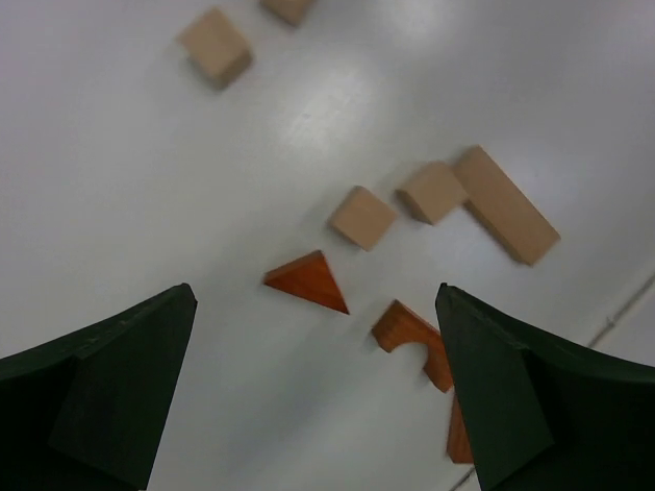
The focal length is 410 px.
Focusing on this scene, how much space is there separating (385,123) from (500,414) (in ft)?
0.700

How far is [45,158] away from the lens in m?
0.256

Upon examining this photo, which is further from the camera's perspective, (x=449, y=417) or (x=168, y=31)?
(x=449, y=417)

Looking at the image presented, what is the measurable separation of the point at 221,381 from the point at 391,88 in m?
0.231

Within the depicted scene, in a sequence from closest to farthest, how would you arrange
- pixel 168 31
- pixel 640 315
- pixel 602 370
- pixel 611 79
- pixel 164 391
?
pixel 602 370, pixel 164 391, pixel 168 31, pixel 611 79, pixel 640 315

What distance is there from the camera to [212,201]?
0.269 m

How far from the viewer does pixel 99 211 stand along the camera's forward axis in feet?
0.865

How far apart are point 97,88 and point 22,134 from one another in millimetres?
55

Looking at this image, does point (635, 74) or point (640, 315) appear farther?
point (640, 315)

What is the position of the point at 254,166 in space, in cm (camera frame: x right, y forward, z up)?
(-4.8, 26.8, 5.2)

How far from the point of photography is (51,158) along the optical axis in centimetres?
25.6

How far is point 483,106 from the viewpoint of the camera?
0.901ft

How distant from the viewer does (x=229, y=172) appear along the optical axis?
0.876ft

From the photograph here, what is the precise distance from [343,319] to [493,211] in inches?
4.96

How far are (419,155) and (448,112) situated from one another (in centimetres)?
3.5

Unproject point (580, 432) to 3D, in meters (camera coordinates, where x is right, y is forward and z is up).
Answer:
(0.040, 0.064, -0.030)

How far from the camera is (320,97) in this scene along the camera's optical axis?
0.869ft

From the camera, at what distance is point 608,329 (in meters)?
0.303

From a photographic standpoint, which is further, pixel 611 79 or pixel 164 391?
pixel 611 79

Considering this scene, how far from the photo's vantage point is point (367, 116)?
0.883 ft

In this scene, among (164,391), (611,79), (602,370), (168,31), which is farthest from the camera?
(611,79)

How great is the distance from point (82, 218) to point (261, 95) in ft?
0.460

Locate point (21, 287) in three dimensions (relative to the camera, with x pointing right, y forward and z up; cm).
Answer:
(-20.0, 26.6, -2.7)
